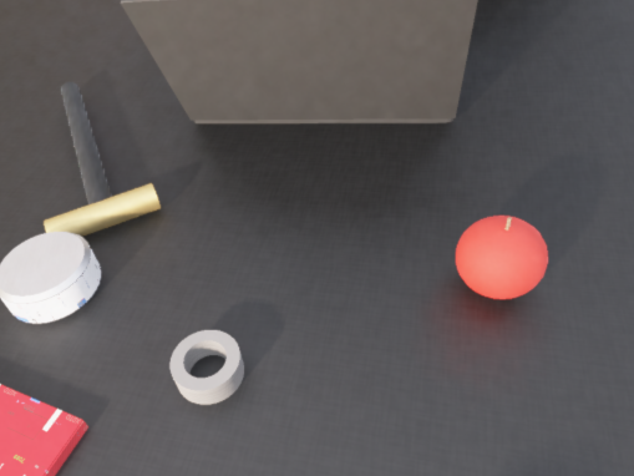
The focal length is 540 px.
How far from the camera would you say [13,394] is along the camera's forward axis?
37.8 cm

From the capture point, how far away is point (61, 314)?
0.434m

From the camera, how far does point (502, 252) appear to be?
1.282 feet

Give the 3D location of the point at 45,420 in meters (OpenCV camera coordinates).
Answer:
(-0.194, 0.130, 0.361)

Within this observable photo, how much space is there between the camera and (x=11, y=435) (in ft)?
1.161

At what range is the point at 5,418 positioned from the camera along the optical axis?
1.194ft

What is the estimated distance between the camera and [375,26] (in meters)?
0.480

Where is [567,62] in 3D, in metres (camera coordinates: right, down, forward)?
(0.291, -0.205, 0.674)

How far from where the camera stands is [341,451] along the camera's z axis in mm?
346

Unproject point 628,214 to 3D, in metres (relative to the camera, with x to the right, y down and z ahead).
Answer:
(0.259, -0.019, 0.484)

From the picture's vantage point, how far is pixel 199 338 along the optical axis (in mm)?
394

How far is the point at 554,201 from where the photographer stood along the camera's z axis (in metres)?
0.503
